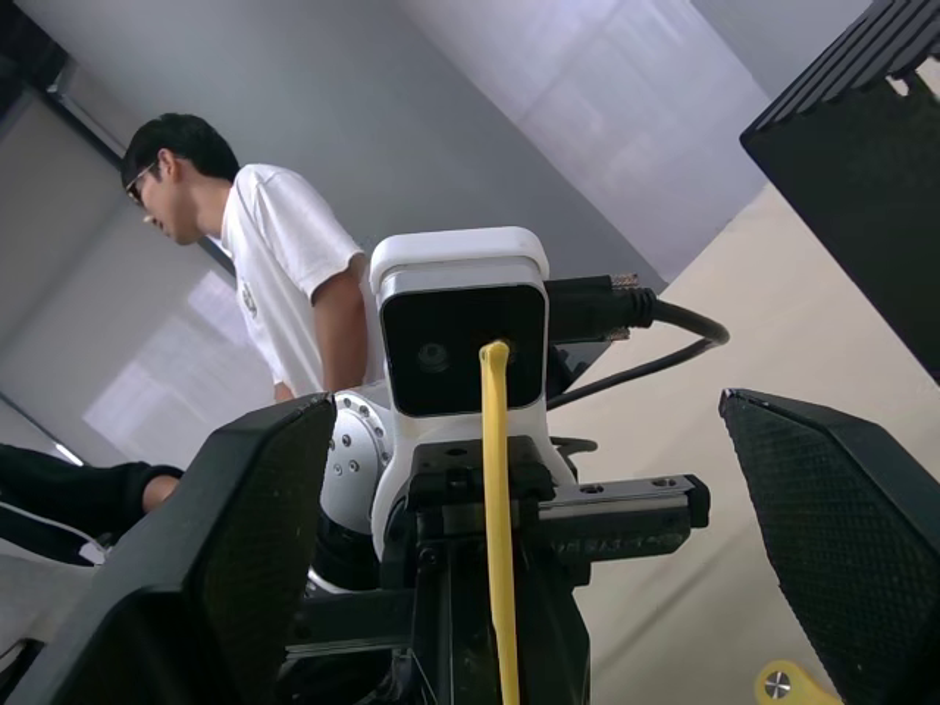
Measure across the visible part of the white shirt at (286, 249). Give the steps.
Real size: about 34.5 cm
Endpoints: (259, 350), (306, 181)
Apparent size = sqrt((306 - 259)^2 + (350 - 181)^2) = 175 px
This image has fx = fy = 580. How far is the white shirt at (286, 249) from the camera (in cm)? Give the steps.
Depth = focal length * real size / apparent size = 580 * 34.5 / 175 = 114.3 cm
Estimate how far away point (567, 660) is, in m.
0.105
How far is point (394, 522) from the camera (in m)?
0.156
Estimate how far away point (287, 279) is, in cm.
108.1
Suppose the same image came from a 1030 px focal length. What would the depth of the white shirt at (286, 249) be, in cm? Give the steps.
Depth = focal length * real size / apparent size = 1030 * 34.5 / 175 = 203.1 cm
